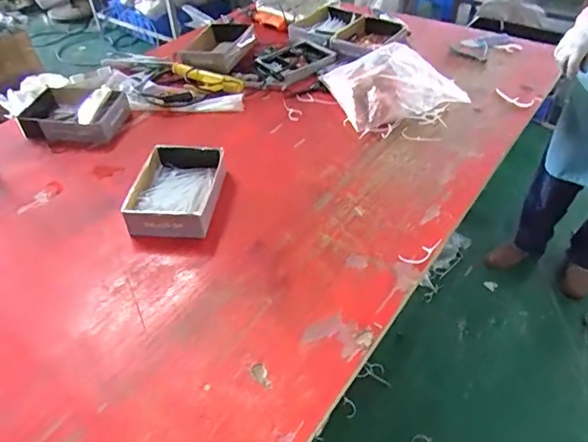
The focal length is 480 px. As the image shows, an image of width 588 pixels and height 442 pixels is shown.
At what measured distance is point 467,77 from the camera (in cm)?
151.8

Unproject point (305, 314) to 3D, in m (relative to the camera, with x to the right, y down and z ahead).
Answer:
(0.022, 0.173, 0.892)

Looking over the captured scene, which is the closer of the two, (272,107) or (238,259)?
(238,259)

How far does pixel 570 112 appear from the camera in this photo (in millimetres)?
1564

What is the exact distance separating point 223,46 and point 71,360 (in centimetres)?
127.5

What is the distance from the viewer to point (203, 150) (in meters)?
1.172

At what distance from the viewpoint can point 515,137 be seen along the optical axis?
4.227 feet

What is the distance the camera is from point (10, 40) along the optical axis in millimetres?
2286

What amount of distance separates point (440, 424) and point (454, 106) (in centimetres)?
96.4

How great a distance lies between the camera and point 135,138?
4.269ft

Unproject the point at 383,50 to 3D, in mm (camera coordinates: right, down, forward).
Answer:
(266, -504, 1421)

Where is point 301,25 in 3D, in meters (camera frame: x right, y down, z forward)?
(0.026, -0.728, 1.790)

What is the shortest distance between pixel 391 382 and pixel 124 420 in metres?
1.055

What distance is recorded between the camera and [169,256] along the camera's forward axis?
3.292ft

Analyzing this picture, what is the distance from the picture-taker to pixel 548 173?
167.0 centimetres

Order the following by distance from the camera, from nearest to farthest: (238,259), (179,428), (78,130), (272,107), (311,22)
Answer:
(179,428) < (238,259) < (78,130) < (272,107) < (311,22)

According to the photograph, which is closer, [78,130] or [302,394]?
[302,394]

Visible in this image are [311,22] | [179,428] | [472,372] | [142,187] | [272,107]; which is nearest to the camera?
[179,428]

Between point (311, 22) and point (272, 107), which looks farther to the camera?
point (311, 22)

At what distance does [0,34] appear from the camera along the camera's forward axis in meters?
2.299

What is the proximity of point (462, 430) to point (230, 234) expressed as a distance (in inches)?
38.97

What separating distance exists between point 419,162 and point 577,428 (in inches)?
38.53

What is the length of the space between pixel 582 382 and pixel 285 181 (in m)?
1.222
